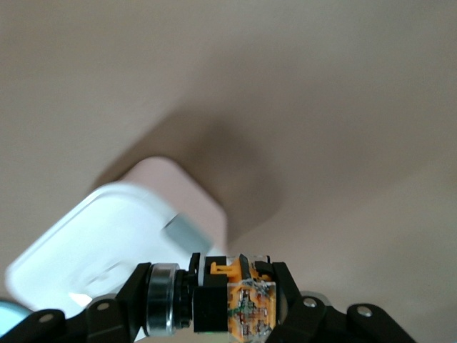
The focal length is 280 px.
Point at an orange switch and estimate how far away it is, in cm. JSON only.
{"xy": [233, 271], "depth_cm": 14.2}
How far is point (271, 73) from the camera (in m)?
0.386
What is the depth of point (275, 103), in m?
0.406
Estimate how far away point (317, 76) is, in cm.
38.3
